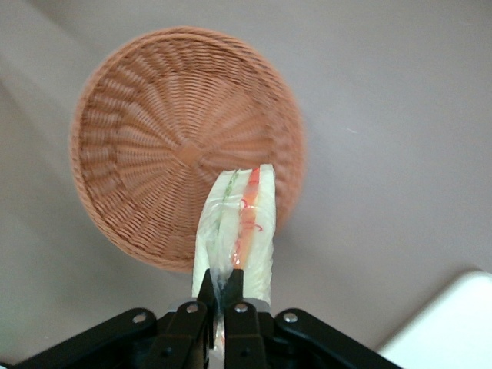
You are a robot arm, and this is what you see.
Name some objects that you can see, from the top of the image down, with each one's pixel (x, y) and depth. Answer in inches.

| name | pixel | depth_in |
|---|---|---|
| brown wicker basket | [155, 125] | 15.6 |
| white rectangular object | [454, 331] | 15.7 |

